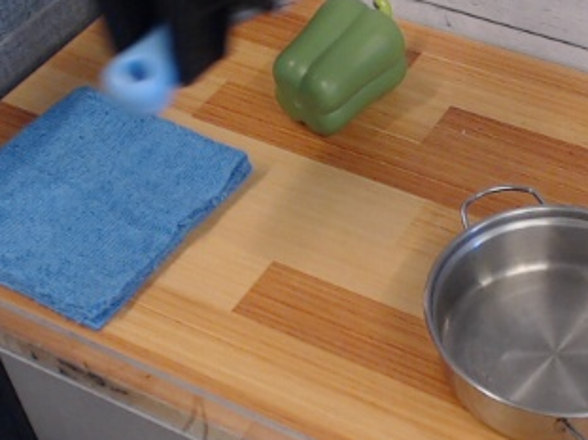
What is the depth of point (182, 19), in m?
0.394
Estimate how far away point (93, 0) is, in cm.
41.0
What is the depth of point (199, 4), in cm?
38.9
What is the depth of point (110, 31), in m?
0.416
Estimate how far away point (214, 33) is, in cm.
42.1
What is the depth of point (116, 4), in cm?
40.8
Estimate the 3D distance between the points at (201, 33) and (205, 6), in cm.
1.0
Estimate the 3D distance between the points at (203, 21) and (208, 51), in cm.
2.8
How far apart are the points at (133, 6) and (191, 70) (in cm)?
3.4
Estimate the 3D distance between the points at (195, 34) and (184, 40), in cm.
0.6
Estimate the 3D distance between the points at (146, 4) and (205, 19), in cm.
4.1
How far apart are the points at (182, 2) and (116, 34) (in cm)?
4.1
